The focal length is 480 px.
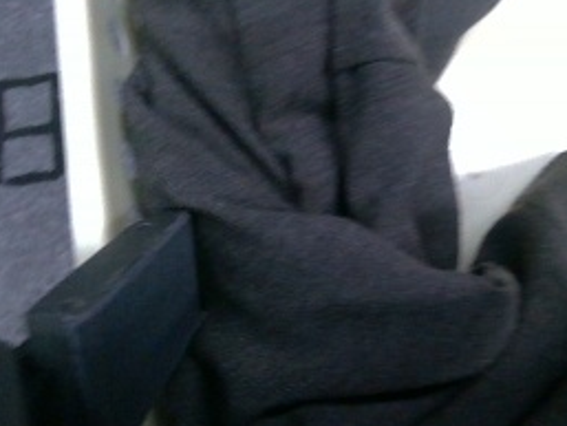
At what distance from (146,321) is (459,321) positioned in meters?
0.050

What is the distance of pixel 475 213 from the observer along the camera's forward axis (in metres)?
0.170

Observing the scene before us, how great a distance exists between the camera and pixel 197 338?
89mm

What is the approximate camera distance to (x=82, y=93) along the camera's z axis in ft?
0.330

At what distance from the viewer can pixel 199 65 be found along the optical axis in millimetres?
109

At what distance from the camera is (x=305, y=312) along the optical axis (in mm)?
81

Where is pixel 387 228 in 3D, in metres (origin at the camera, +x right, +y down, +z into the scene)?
(0.023, 0.003, 0.102)

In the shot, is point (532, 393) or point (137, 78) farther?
point (137, 78)

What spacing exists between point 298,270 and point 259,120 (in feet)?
0.141

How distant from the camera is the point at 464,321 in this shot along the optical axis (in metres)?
0.078

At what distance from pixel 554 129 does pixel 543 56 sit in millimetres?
31

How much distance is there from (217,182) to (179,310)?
0.023 meters

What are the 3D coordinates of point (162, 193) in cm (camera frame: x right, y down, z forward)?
(-2.2, -0.4, 9.1)

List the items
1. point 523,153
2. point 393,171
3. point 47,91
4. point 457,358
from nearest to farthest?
point 457,358, point 393,171, point 523,153, point 47,91

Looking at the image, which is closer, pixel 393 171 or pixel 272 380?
pixel 272 380

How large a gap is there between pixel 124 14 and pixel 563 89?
0.157m

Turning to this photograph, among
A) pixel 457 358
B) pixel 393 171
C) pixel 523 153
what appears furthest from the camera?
pixel 523 153

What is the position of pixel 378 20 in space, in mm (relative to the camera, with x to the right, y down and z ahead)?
(20, -41, 100)

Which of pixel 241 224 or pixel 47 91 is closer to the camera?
pixel 241 224

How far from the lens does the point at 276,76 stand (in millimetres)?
108

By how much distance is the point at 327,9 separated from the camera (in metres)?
0.107

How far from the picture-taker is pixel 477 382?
0.261 ft

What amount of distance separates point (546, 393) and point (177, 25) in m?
0.107
